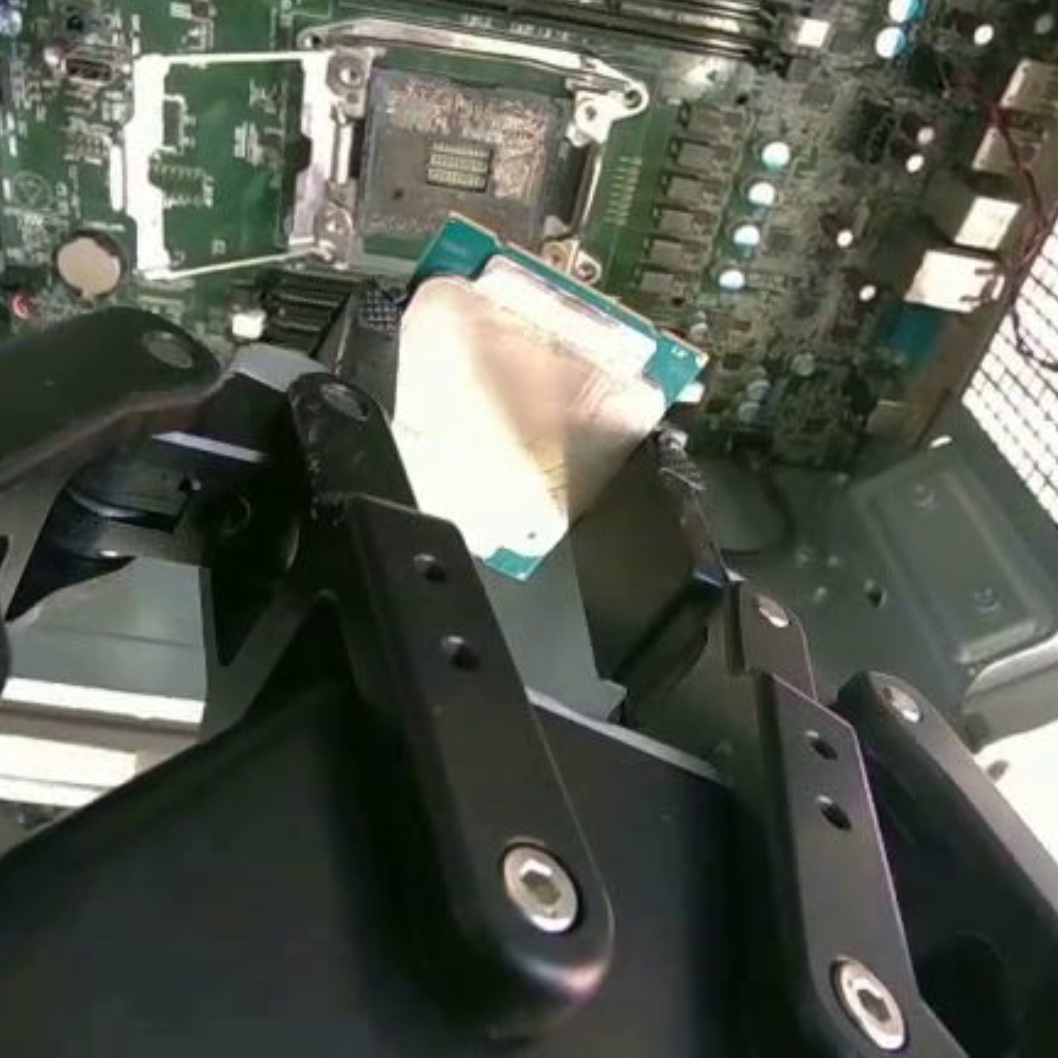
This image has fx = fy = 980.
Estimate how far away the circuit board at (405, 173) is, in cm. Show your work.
Real size ~ 29.8 cm
Endpoints: (1, 173), (993, 173)
Size in pixels = 993 - 1 = 992 px
Distance from the camera = focal length * real size / size in pixels = 980 * 29.8 / 992 = 29.4 cm
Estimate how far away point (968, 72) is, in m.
0.275
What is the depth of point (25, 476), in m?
0.080
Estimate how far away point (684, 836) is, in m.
0.081
